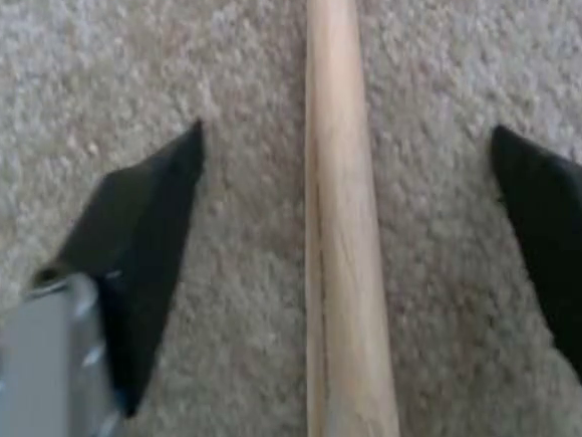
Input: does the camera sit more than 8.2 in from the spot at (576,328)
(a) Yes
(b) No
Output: (b)
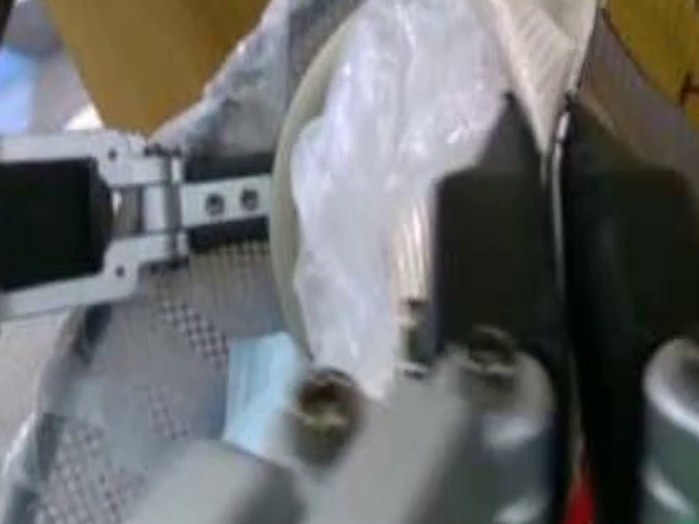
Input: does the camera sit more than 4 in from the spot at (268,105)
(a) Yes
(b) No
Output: (a)
